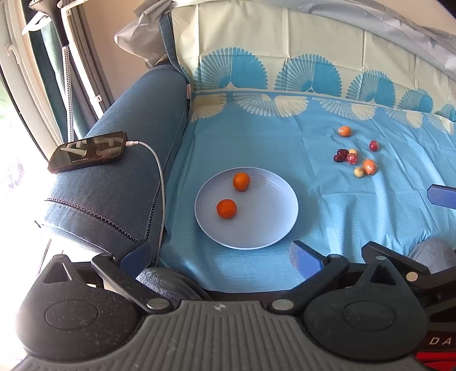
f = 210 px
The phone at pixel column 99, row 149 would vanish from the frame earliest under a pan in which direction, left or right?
right
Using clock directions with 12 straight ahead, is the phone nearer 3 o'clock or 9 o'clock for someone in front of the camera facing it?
3 o'clock
